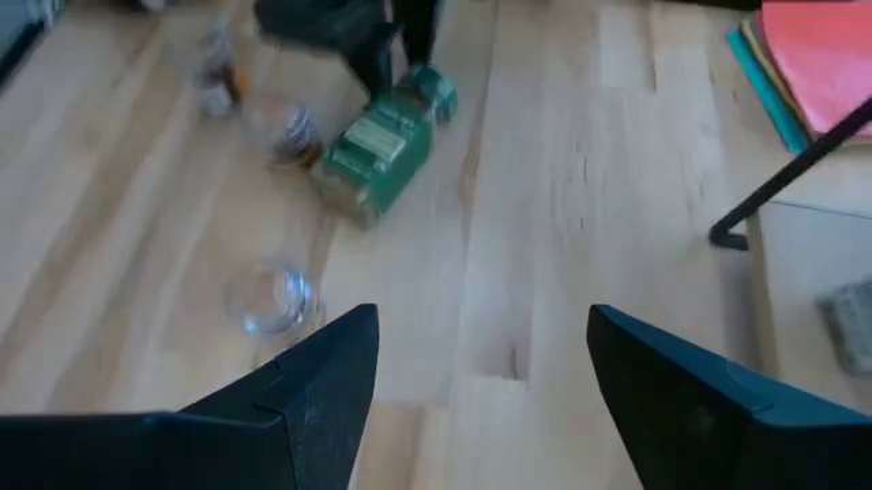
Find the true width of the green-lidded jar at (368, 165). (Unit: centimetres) 5.0 centimeters.
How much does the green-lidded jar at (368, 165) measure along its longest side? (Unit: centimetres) 11.3 centimeters.
